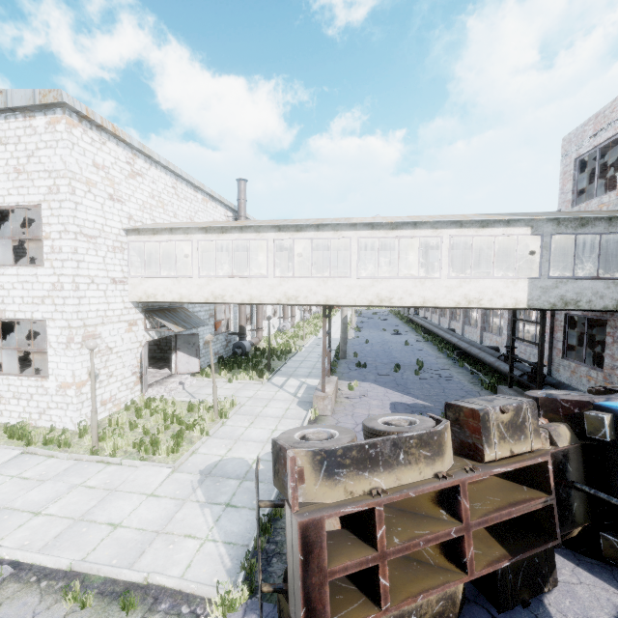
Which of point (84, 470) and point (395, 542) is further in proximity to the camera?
point (84, 470)

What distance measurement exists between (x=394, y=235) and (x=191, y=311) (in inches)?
491

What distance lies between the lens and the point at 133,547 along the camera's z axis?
6.05m

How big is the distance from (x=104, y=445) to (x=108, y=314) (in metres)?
5.14

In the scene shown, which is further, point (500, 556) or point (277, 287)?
point (277, 287)

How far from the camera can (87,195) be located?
11.1m

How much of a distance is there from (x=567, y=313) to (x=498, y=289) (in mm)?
6733

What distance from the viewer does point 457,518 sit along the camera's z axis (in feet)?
15.1

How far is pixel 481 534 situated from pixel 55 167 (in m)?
15.3

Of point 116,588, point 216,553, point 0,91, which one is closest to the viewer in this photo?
point 116,588

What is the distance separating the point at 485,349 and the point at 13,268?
24.6m

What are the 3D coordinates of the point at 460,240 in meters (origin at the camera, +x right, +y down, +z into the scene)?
(6.90, -3.11, 14.11)

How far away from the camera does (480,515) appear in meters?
4.75

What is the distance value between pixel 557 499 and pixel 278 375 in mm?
14246

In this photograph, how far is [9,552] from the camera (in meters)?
5.77

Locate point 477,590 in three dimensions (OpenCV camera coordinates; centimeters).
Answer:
(286, 478, 525)

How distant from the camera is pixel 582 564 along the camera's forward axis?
18.9 ft

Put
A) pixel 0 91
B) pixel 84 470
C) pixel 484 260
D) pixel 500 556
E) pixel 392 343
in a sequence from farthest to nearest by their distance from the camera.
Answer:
pixel 392 343
pixel 484 260
pixel 0 91
pixel 84 470
pixel 500 556

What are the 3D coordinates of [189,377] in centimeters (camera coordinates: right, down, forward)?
(-642, 366, 1662)

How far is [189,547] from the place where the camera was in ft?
19.8

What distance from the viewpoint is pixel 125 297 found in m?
13.0

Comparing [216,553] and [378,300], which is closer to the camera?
[216,553]

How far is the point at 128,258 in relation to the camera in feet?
43.0
